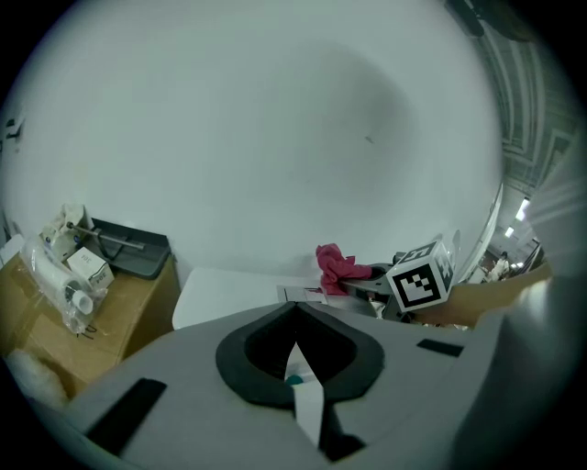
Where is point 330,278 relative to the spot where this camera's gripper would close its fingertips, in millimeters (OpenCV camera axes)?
(61, 32, 147)

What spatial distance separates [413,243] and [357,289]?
490 millimetres

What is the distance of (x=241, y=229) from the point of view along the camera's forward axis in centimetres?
30.1

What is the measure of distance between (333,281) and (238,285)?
174 mm

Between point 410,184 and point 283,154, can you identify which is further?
point 410,184

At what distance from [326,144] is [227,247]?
31.9cm

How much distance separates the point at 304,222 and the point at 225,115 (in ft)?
0.912

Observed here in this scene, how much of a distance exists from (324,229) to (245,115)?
0.999 feet

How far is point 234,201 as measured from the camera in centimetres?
27.0

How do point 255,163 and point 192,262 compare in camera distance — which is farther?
point 192,262

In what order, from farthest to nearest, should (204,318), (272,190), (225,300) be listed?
(272,190), (225,300), (204,318)

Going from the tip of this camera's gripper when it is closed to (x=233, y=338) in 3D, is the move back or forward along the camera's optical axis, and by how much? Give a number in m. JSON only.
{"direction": "back", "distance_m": 0.054}

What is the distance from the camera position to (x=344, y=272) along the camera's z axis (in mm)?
255

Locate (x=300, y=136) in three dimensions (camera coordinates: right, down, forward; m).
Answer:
(0.010, -0.192, 0.238)

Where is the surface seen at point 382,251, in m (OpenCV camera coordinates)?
(0.315, 0.060, 0.453)

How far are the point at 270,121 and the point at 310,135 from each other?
8.2 centimetres

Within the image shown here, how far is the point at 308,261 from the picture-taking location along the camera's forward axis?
38.7cm

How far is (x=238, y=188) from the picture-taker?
260 mm

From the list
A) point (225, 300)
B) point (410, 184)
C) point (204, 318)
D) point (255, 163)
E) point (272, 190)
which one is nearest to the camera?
point (204, 318)

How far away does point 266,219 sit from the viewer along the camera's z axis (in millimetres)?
304

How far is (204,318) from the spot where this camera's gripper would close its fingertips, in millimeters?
142

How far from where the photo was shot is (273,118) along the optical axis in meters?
0.212

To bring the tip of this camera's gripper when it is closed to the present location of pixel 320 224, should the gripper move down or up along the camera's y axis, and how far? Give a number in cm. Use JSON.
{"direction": "up", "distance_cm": 7.9}

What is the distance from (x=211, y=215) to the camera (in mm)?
270

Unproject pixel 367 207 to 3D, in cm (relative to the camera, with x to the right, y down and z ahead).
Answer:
(19.7, -7.3, 35.0)

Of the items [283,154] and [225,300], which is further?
[283,154]

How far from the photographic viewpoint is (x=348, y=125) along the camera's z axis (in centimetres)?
24.1
